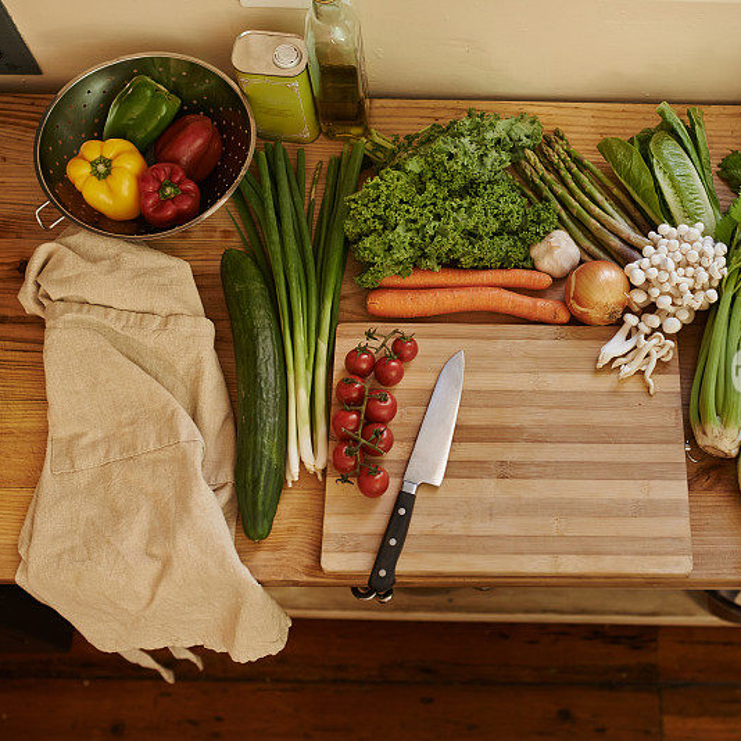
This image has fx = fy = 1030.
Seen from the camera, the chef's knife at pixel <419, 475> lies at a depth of 46.9 in.
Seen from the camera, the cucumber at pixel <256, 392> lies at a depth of 47.4 in.
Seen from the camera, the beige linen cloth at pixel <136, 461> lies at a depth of 46.1 in.
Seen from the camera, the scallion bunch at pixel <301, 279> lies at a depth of 49.9 in.
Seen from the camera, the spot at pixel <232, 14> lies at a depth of 50.9 in.
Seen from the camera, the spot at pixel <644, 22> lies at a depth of 51.8 in.
